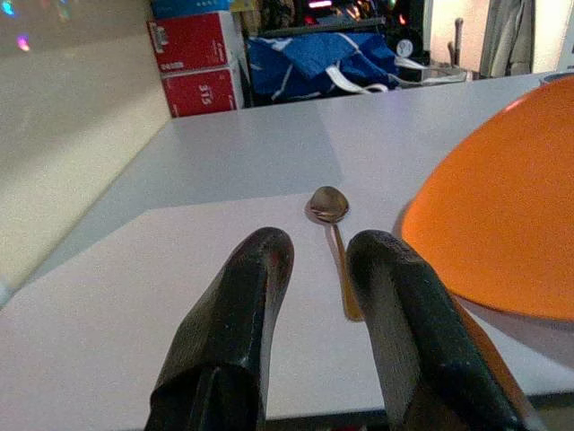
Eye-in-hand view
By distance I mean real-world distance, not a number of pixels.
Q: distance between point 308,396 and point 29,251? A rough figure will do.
33 cm
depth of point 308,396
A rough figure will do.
21 cm
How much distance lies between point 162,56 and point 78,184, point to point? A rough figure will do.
46 cm
